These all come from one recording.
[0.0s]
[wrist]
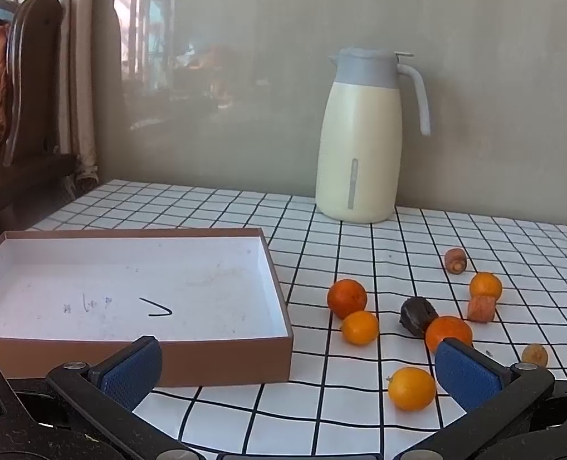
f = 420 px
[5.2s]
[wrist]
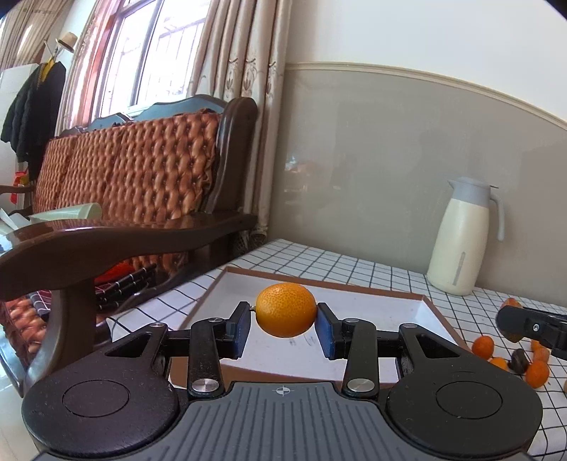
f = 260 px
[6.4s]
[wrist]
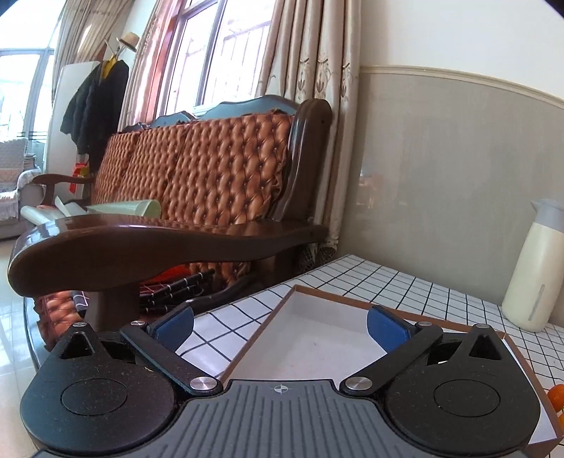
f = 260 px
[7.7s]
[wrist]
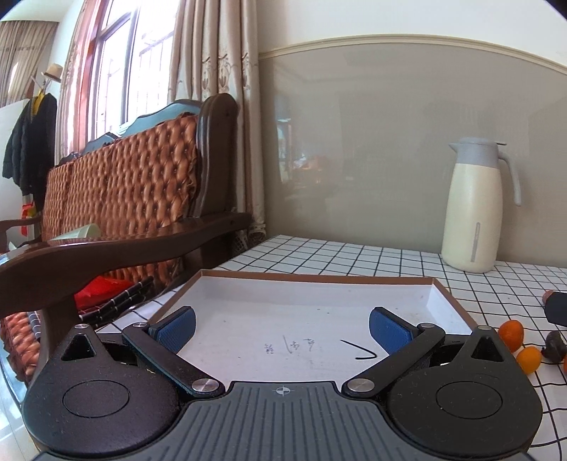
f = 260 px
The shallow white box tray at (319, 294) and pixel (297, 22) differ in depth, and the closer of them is the shallow white box tray at (319, 294).
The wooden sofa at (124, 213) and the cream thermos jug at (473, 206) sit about 0.92 meters from each other.
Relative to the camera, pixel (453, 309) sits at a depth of 0.26 meters.
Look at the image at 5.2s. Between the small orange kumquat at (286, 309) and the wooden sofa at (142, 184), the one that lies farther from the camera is the wooden sofa.
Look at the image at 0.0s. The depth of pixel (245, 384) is 0.32 meters.
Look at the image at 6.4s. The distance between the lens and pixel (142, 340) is 0.08 meters.
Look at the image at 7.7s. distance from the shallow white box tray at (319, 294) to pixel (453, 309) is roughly 0.18 meters
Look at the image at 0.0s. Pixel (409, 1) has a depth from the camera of 0.64 meters.
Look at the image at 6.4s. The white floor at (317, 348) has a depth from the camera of 0.29 meters.
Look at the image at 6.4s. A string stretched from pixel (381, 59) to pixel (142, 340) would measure 0.86 meters.
